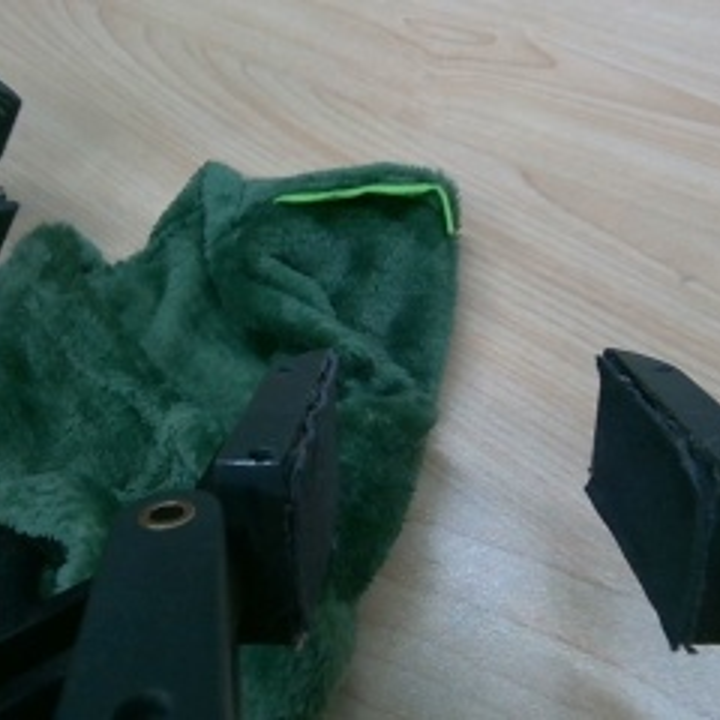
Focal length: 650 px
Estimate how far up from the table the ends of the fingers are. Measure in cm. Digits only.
4.3
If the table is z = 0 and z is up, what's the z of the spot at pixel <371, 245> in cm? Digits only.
2.1
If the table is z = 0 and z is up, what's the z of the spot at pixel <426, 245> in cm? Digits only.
2.0
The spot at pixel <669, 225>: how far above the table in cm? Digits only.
0.0
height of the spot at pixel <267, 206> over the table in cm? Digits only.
2.7
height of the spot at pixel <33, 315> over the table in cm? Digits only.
1.8
